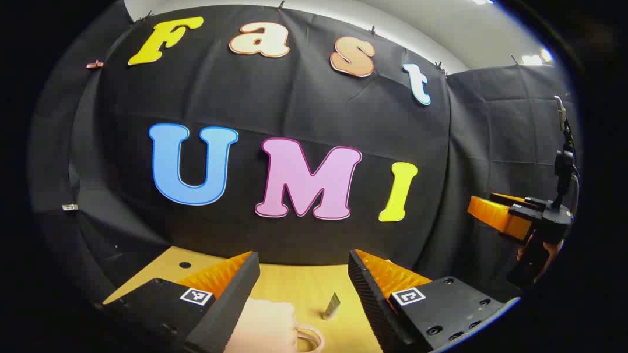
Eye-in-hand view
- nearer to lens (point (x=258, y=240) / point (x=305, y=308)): point (x=305, y=308)
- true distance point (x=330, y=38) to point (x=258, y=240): 1.009 metres
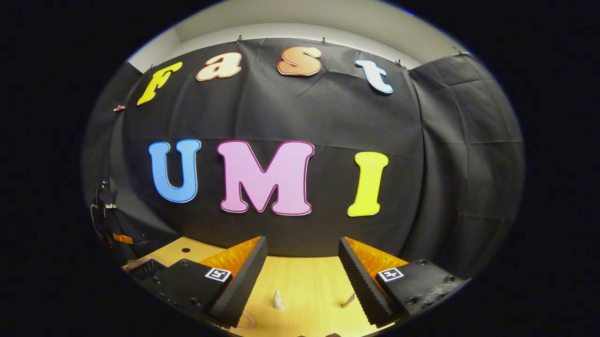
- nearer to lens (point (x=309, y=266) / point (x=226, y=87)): point (x=226, y=87)
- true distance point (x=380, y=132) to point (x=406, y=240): 0.731 metres
